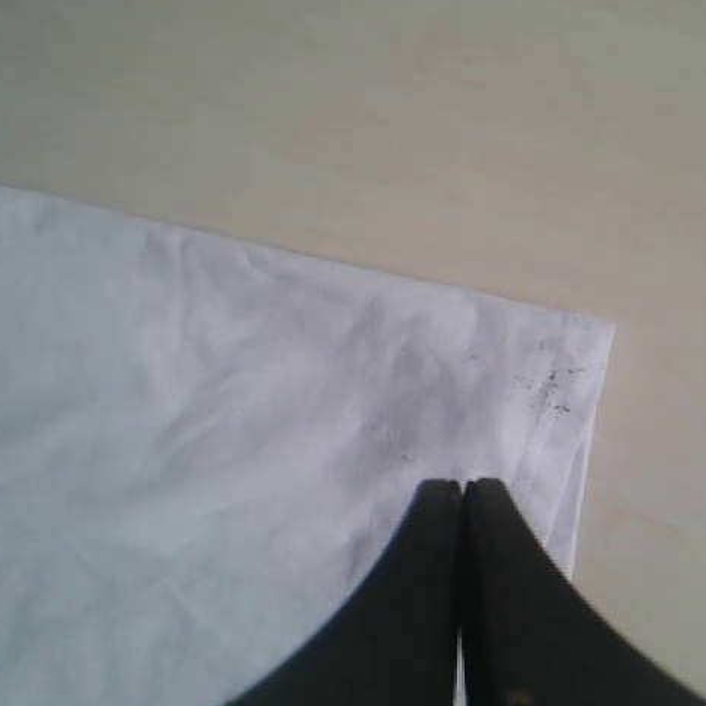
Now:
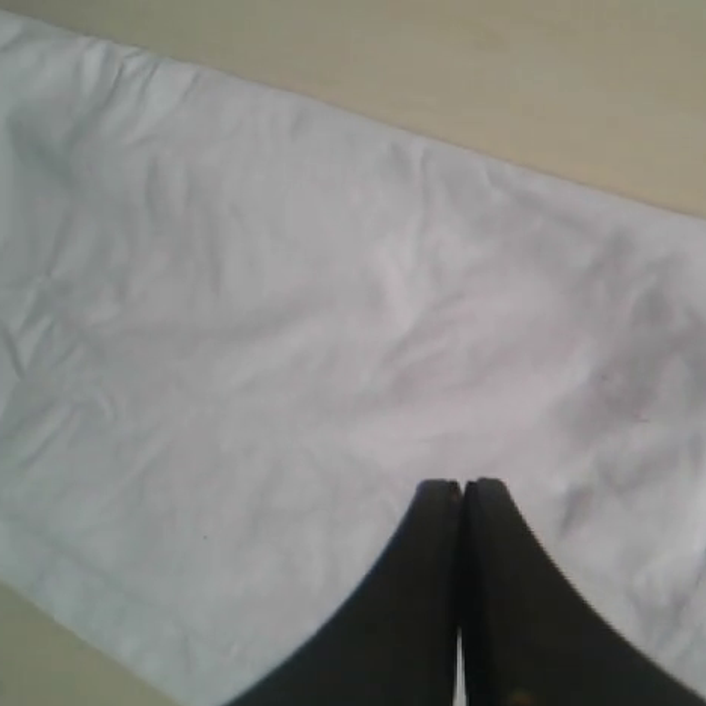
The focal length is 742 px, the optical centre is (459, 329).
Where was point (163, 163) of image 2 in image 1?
out of view
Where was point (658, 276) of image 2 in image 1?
[408, 334]
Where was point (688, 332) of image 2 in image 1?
[438, 377]
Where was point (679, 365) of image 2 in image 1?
[433, 406]
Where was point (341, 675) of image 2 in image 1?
on the gripper
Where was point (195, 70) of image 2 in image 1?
out of view
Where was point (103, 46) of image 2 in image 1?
out of view
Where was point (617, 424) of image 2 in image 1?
[388, 465]
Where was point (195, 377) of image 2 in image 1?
out of view
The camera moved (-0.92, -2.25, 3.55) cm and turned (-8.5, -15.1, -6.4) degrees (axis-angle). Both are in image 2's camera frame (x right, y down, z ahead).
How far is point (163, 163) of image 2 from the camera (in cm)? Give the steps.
Match in image 1: out of view, so can't triangulate
Depth by eye ≈ 32.2 cm
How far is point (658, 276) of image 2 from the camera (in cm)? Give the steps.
Match in image 1: (408, 334)
Lens distortion: small
With the camera's turn undone = (408, 334) rotated by (8.5, 15.1, 6.4) degrees = (612, 227)
Shift in y = 227 − 276 = -49 px
Pixels from centre = 227 − 329 = -102 px
Depth = (focal length × move down − pixels from centre × move ahead) / shift = (742 × (-2.25) − (-102) × 3.55) / (-49) = (-1669.5 − (-362.1)) / (-49) = -1307.4 / (-49) = 26.7 cm
